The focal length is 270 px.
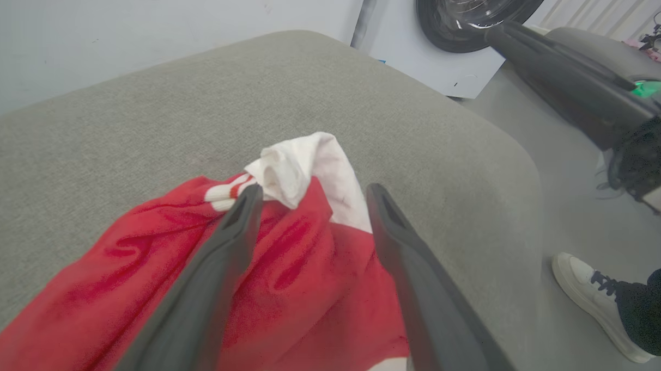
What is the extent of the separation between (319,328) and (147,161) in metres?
0.18

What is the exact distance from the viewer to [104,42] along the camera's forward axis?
1.193 feet

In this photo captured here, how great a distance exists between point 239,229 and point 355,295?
0.275 feet

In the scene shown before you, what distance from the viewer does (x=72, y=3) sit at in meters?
0.31

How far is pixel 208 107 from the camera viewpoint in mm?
273

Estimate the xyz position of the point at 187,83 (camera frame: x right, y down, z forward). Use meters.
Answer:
(-0.166, -0.118, 0.296)

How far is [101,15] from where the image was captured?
341 mm

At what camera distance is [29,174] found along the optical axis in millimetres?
177

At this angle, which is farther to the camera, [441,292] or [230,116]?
[230,116]

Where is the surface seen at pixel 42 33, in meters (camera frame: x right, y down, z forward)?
(-0.372, -0.196, 0.300)

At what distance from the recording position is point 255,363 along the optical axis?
4.69 inches

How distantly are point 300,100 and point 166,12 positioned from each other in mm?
306

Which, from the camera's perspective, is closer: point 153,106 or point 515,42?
point 515,42

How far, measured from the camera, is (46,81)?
335 millimetres

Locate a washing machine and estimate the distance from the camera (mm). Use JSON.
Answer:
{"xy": [466, 19], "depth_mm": 865}

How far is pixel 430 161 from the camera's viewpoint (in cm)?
32.0

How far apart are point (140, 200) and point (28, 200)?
7.2 centimetres

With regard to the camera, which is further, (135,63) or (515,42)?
(135,63)
